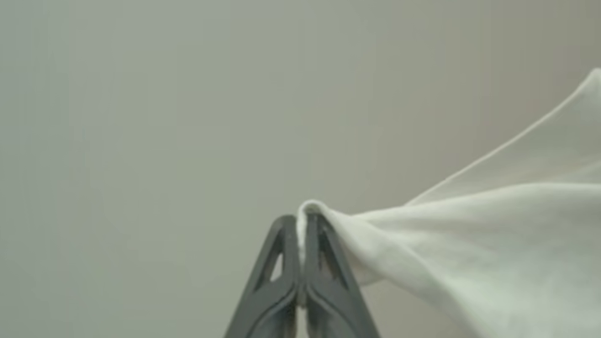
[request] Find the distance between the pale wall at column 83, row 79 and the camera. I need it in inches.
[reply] 12.7 inches
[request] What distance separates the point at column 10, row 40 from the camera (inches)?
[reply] 13.0 inches
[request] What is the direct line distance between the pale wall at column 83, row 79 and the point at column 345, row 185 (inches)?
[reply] 8.8 inches
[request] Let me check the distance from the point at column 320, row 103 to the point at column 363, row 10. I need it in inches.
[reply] 3.2 inches
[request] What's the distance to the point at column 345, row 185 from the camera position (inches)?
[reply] 12.6 inches
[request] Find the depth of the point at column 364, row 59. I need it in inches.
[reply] 12.9 inches
